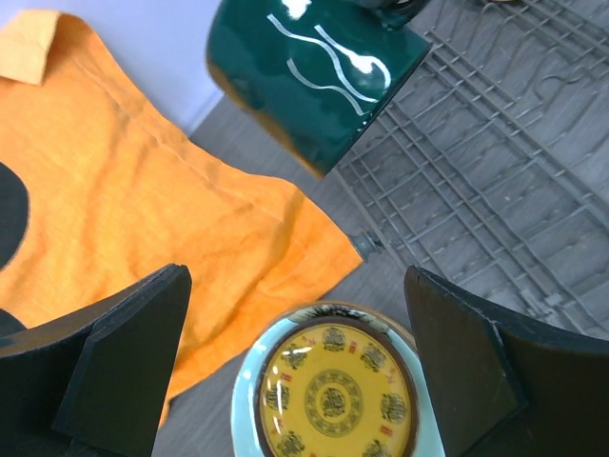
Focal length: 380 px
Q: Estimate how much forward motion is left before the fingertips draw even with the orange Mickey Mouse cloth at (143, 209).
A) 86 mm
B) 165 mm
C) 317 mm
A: B
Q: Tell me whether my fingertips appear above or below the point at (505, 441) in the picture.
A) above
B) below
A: A
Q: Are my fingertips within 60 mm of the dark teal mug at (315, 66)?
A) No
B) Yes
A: A
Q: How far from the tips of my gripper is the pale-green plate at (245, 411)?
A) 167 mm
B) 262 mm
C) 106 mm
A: B
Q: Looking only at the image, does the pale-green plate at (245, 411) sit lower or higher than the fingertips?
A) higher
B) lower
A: B
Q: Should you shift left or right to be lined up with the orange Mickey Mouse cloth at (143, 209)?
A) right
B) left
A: B
